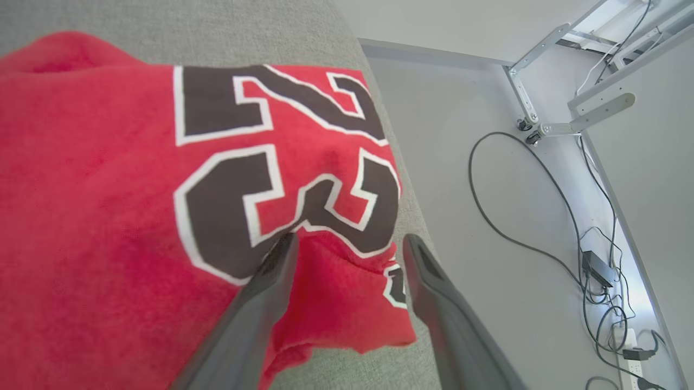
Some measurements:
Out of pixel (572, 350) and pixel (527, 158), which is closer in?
pixel (572, 350)

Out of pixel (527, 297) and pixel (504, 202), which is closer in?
pixel (527, 297)

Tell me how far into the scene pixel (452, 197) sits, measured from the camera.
56 centimetres

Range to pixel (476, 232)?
53 centimetres

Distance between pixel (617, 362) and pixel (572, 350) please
17 centimetres

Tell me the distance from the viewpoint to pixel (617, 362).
52 centimetres

